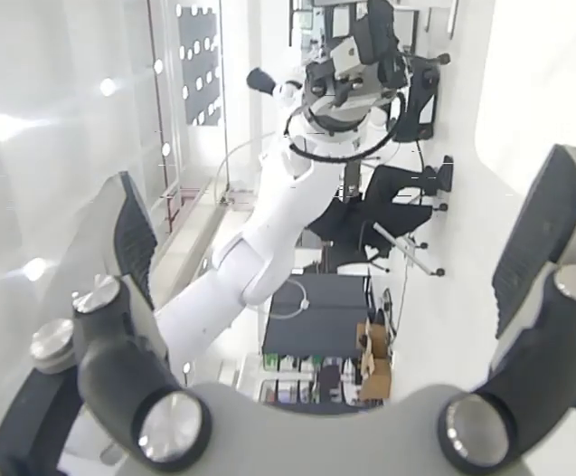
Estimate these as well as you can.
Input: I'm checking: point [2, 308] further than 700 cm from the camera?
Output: No
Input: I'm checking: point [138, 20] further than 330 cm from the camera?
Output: Yes
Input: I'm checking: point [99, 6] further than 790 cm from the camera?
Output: No
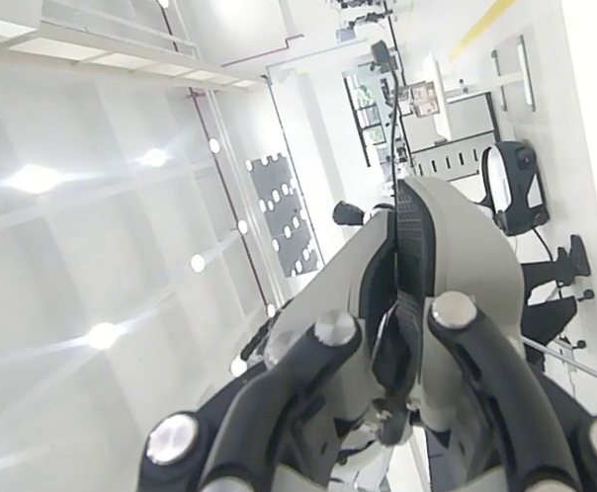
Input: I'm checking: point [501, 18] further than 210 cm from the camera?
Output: Yes
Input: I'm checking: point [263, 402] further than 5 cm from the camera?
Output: Yes
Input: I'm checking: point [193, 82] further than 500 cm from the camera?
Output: Yes
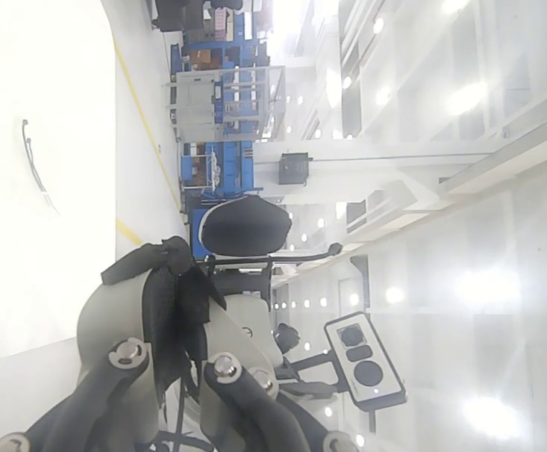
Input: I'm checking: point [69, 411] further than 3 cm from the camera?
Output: Yes
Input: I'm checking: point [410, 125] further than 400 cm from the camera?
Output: Yes
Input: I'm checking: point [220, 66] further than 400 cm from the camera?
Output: Yes
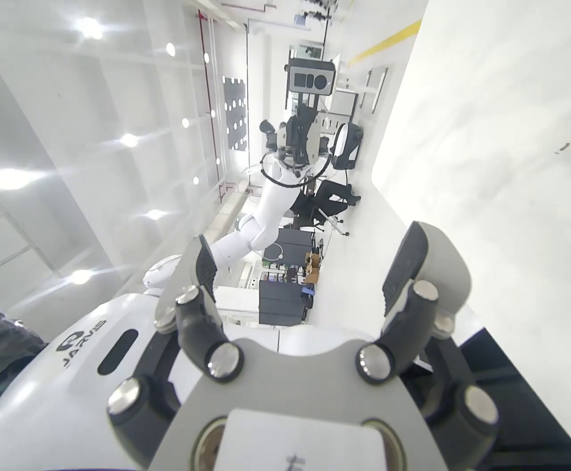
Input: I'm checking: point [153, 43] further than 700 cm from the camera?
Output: No
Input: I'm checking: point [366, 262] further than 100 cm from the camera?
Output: Yes
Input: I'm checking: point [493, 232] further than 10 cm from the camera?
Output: Yes
